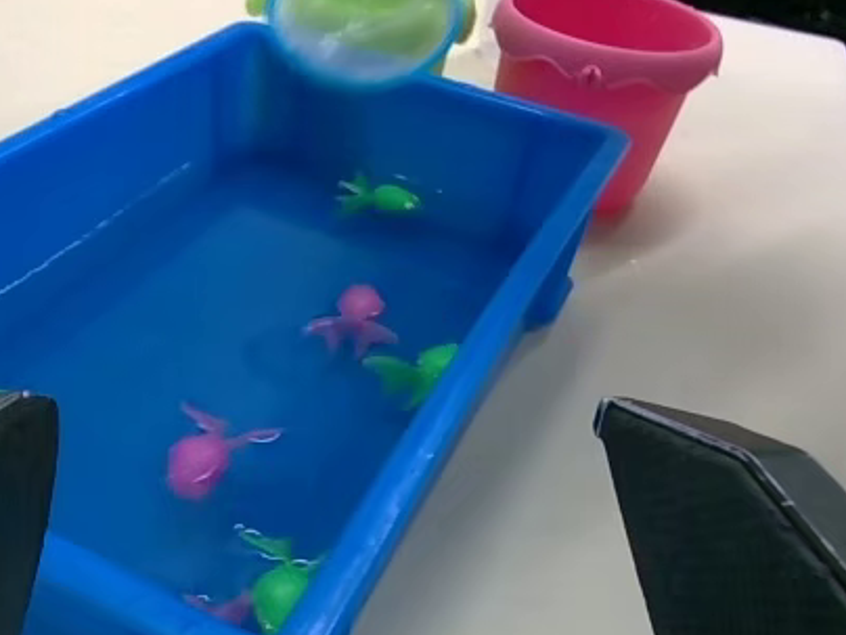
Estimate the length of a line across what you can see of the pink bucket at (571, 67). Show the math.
Physical span: about 10.9 cm
Opposite edges: (494, 18), (669, 130)
Span in pixels = sqrt((669 - 494)^2 + (130 - 18)^2) = 208 px
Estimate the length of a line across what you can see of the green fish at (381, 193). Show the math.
Physical span: about 3.6 cm
Opposite edges: (344, 193), (413, 193)
Span in pixels = 413 - 344 = 69 px
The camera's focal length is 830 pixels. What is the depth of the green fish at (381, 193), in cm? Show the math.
Distance = focal length * physical span / span in pixels = 830 * 3.6 / 69 = 43.3 cm
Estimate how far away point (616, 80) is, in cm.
39.7
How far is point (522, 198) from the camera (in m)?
0.376
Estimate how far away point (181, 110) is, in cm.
39.3
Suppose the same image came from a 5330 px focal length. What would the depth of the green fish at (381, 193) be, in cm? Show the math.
Distance = focal length * physical span / span in pixels = 5330 * 3.6 / 69 = 278.1 cm
